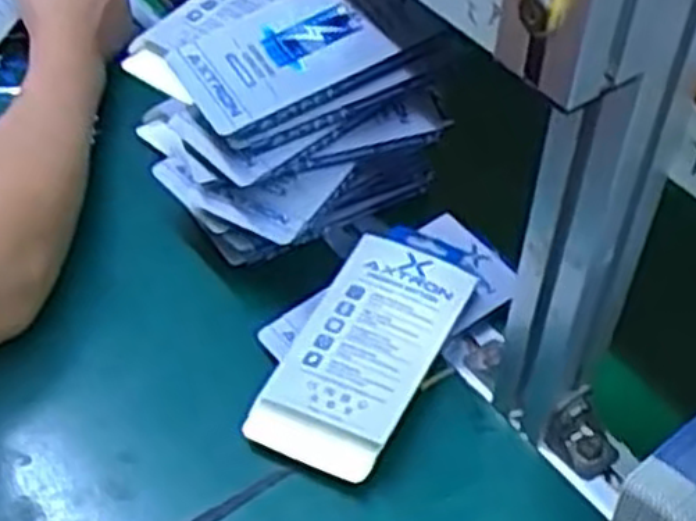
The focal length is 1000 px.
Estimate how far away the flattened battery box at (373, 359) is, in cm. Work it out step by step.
Edges: (419, 249), (297, 463)
Physical span ≈ 14.5 cm
Span in pixels = √((419 − 297)² + (463 − 249)²) = 246 px
Distance = focal length × physical span ÷ span in pixels = 1000 × 14.5 ÷ 246 = 58.9 cm
